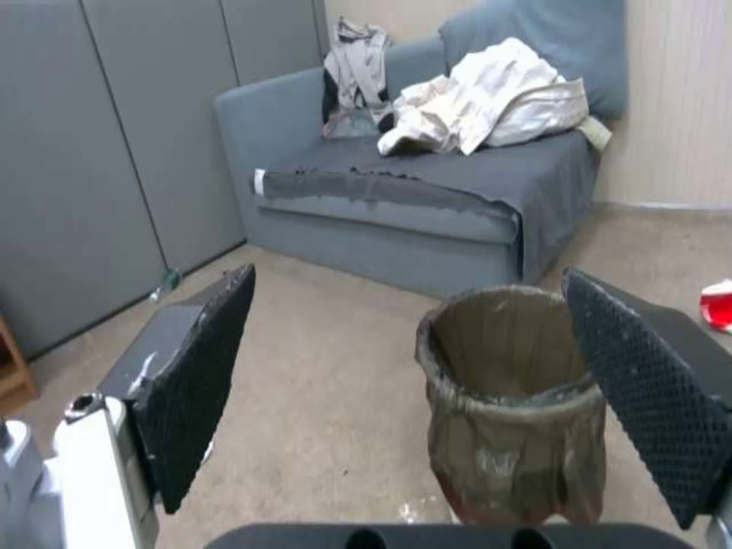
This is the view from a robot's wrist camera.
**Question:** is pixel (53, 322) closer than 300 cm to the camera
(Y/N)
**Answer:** Y

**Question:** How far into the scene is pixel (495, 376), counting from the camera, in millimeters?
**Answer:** 645 mm

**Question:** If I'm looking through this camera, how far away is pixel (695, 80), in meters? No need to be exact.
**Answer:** 1.16 m

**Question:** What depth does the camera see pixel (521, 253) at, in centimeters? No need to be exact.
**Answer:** 88 cm

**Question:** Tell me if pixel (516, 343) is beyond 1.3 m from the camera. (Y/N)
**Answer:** N

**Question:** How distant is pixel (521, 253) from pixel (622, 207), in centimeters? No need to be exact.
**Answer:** 77 cm

